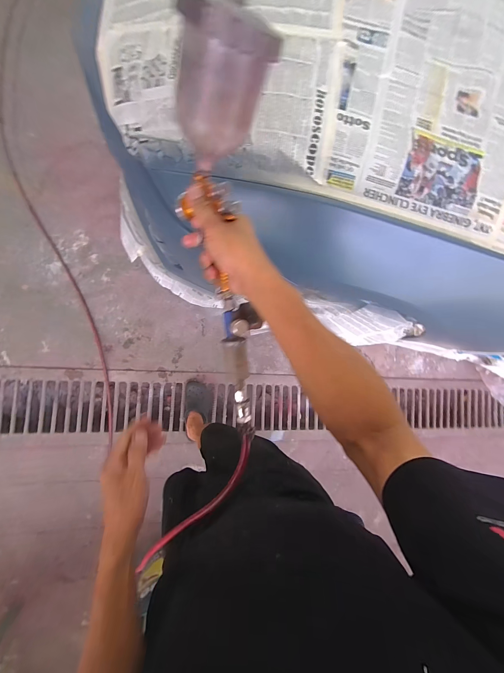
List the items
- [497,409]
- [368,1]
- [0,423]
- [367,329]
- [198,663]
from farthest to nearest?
[497,409]
[0,423]
[367,329]
[368,1]
[198,663]

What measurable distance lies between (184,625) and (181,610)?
0.52 inches

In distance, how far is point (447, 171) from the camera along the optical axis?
559mm

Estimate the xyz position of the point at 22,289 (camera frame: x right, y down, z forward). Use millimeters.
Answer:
(-1041, -218, 1200)

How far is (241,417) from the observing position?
403 millimetres

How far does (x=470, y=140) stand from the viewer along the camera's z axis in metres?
0.576

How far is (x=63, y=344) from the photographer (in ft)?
4.005

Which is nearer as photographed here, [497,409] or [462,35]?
[462,35]

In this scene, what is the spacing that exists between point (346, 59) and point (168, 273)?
2.900 feet

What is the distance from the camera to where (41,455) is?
1.197m

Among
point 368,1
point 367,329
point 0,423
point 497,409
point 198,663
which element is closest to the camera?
point 198,663

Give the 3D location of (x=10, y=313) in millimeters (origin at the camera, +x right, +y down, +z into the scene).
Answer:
(-1090, -109, 1195)

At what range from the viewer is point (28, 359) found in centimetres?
119.3

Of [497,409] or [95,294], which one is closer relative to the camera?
[95,294]

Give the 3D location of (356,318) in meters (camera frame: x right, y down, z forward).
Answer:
(0.384, -0.071, 0.998)

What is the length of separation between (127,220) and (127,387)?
2.497 feet

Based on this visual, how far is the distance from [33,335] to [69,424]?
0.432 m

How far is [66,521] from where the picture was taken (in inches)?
50.12

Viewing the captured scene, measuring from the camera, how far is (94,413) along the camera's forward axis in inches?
49.84

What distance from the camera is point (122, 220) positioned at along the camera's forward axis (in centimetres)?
116.6

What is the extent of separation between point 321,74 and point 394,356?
54.89 inches

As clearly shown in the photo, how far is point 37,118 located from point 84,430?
157.0 centimetres

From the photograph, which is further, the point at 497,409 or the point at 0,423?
the point at 497,409
